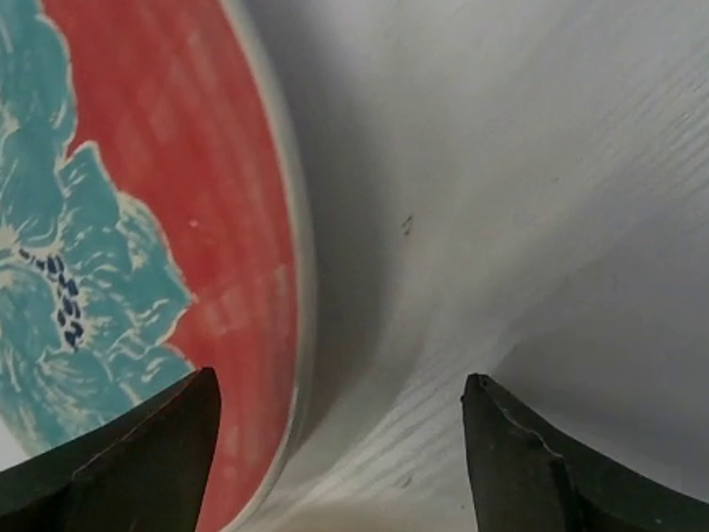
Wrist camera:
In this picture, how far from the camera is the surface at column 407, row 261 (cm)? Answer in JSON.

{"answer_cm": 15.5}

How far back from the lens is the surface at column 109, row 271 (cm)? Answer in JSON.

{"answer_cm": 22.6}

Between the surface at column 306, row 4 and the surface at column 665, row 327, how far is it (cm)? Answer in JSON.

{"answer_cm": 11.0}

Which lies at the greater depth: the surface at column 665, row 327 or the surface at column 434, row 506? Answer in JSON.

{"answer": "surface at column 434, row 506"}

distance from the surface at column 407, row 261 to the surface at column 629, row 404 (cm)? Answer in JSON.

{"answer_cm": 5.9}

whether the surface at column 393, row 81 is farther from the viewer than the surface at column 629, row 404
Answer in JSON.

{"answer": true}

